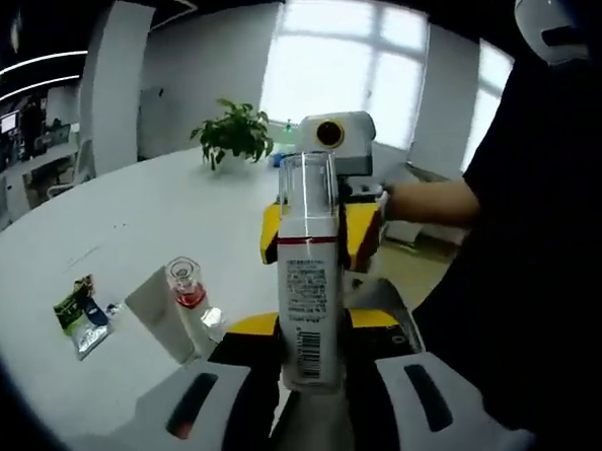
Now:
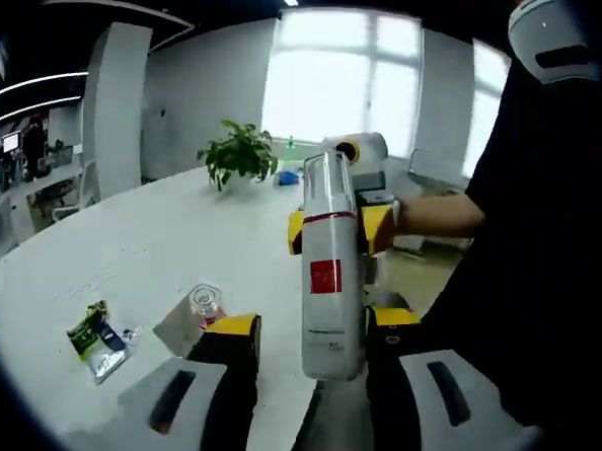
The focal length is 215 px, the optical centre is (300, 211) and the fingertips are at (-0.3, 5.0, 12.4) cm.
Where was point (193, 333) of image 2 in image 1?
[169, 309]
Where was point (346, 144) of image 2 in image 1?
[329, 124]
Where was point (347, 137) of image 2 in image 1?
[331, 116]
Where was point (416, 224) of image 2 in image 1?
[409, 208]
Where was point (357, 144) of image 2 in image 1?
[342, 124]
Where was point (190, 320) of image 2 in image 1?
[167, 295]
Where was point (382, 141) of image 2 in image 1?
[371, 122]
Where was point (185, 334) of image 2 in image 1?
[162, 310]
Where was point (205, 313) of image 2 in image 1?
[183, 288]
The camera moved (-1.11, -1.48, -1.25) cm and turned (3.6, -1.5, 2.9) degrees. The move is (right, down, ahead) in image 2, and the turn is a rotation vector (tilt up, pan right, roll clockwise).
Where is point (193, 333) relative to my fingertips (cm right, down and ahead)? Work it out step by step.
In image 1: (169, 309)
Lens distortion: too large to triangulate
Depth by eye ≈ 19.4 cm
Right of the camera ≈ -12.3 cm
Down from the camera ≈ 14.0 cm
From the fingertips = (right, down, depth) - fingertips = (-12.3, 14.0, 19.4) - (-0.3, 5.0, 12.4) = (-12.0, 9.0, 7.0) cm
Between the fingers? no
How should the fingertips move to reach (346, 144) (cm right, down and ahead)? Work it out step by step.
In image 1: (329, 124)
Lens distortion: too large to triangulate
Depth by eye ≈ 21.0 cm
Right of the camera ≈ 4.7 cm
Down from the camera ≈ -6.8 cm
From the fingertips = (right, down, depth) - fingertips = (4.7, -6.8, 21.0) - (-0.3, 5.0, 12.4) = (5.0, -11.8, 8.6) cm
Between the fingers? no
